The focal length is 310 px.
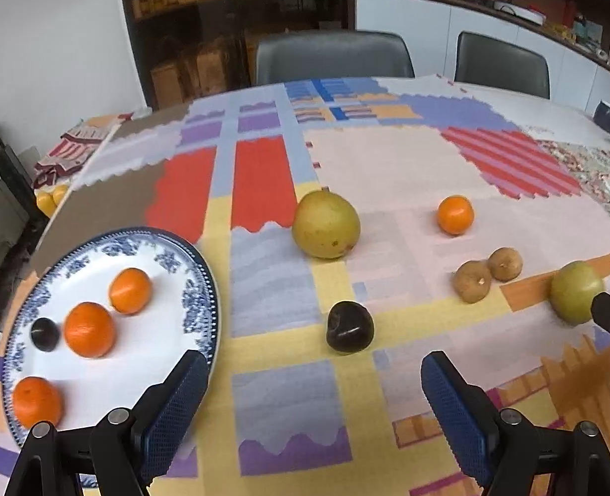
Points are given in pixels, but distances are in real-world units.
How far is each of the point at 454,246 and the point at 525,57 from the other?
943mm

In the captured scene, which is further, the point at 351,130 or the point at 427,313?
the point at 351,130

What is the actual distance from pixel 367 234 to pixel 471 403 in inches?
7.12

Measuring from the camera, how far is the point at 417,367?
0.537ft

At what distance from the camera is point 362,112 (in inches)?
16.73

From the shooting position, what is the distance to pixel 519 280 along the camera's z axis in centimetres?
20.0

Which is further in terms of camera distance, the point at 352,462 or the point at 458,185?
the point at 458,185

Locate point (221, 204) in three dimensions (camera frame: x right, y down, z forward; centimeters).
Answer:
(-8.0, -4.2, 28.3)

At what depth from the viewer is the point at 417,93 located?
19.81 inches

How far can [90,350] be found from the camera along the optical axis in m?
0.158

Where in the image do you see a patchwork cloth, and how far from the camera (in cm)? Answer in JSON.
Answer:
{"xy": [268, 282], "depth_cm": 21.4}

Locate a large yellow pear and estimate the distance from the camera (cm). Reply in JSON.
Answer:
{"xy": [326, 225], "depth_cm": 19.7}

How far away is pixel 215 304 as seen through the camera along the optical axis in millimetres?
187

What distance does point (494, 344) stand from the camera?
16.7cm

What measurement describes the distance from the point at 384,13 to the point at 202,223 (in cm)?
107.1

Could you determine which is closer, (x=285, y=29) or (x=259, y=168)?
(x=259, y=168)

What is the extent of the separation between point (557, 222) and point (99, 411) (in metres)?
0.440

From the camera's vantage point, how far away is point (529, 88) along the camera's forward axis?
68.3cm

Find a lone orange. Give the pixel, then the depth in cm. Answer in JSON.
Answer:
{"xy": [455, 215], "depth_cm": 22.1}

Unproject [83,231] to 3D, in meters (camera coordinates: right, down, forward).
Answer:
(-0.249, -0.024, 0.280)
